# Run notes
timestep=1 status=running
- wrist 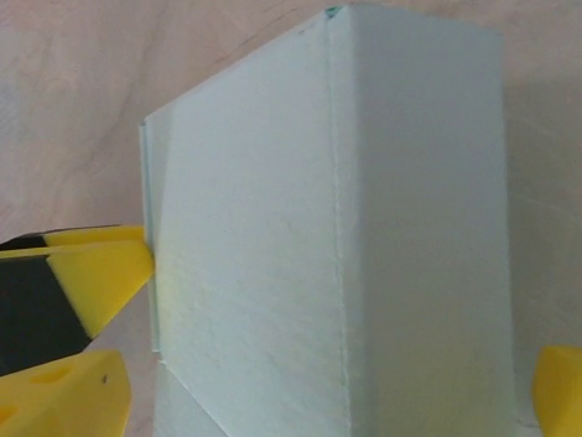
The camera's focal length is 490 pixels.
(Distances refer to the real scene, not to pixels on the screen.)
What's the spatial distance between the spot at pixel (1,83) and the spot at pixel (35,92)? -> 0.118 m or so.
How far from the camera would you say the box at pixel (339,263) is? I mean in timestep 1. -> Roughly 0.076 m from the viewpoint.
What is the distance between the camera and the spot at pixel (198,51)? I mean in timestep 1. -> Somewhere near 0.244 m.
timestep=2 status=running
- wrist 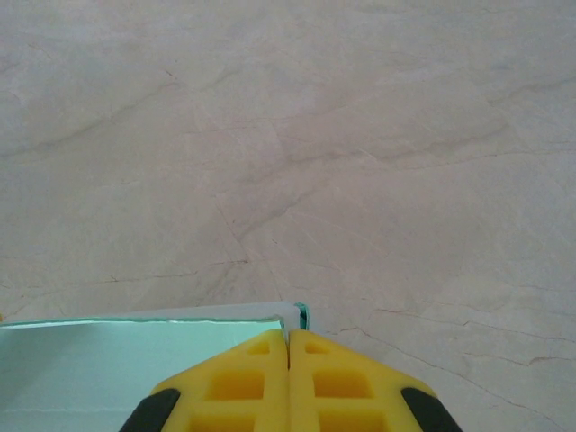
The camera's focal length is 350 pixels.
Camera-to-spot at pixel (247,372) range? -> Close to 0.071 m.
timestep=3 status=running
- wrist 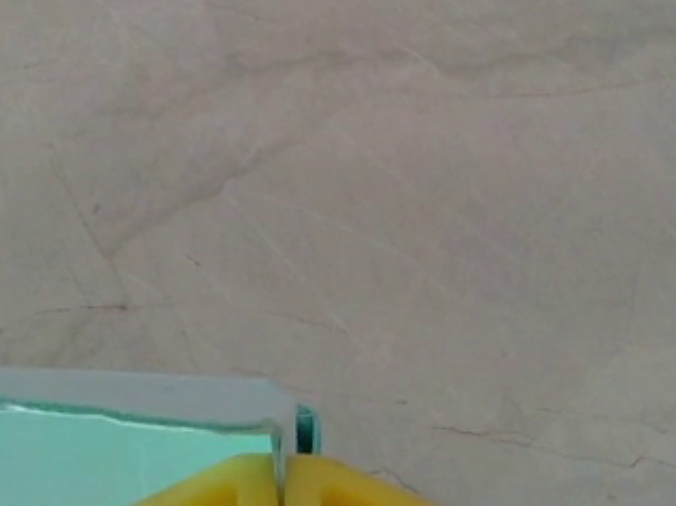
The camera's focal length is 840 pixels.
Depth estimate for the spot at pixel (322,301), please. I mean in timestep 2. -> 0.218 m or so.
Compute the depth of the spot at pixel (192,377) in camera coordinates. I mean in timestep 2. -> Looks like 0.068 m.
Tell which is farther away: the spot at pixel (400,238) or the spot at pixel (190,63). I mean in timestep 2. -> The spot at pixel (190,63) is farther.
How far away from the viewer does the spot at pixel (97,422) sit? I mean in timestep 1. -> 0.087 m from the camera.
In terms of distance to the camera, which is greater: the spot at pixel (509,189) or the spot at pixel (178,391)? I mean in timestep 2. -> The spot at pixel (509,189) is further away.
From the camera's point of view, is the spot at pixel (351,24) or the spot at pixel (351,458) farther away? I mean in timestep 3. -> That's the spot at pixel (351,24).
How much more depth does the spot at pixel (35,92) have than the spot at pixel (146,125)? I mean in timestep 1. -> 0.238 m behind.
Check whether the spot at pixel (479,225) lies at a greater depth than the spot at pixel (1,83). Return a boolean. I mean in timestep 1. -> false
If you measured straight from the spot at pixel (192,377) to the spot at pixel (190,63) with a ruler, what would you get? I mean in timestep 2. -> It comes to 0.318 m.
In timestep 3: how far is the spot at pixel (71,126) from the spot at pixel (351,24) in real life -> I get 0.093 m.
